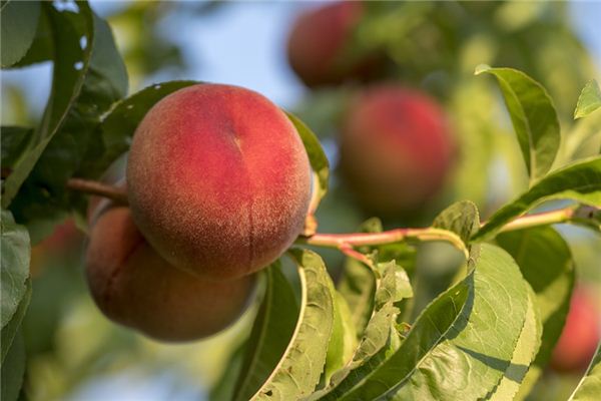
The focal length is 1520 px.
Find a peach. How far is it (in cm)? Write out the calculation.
Location: (217, 180)
Edges: (189, 88), (247, 273)
Span in pixels = sqrt((247 - 189)**2 + (273 - 88)**2) = 194 px
Physical span ~ 7.1 cm
Depth = focal length * physical span / span in pixels = 1520 * 7.1 / 194 = 55.6 cm
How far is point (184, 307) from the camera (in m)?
0.609
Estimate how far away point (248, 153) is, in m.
0.558
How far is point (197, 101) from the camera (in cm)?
56.7
